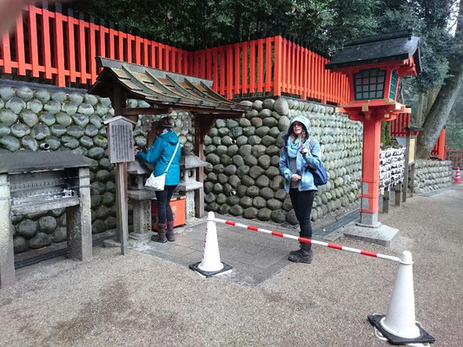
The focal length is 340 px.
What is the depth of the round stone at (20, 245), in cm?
540.6
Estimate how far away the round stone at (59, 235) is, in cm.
598.0
